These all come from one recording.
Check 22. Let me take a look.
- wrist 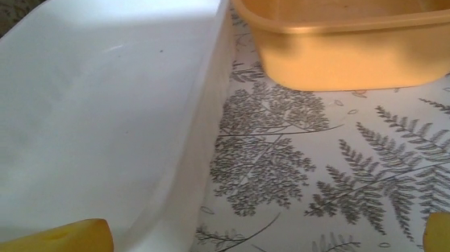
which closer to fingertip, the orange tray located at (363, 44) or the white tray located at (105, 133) orange tray
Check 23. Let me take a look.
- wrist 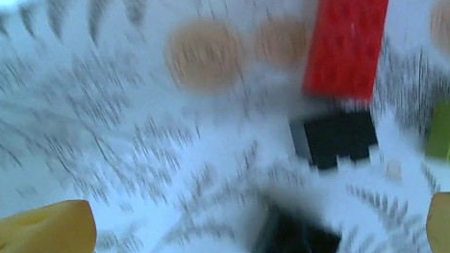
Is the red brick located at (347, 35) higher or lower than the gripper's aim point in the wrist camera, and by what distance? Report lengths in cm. 1.0 up
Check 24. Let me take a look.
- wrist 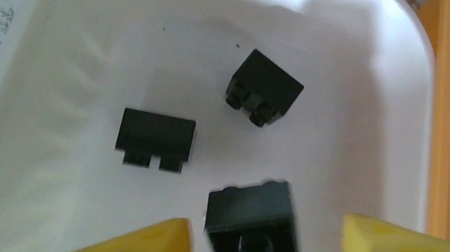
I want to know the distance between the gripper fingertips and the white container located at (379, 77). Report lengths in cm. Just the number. 10.9
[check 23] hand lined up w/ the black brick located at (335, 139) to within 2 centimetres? No.
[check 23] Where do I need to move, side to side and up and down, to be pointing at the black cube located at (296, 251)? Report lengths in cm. 1.7 to the right, 7.0 down
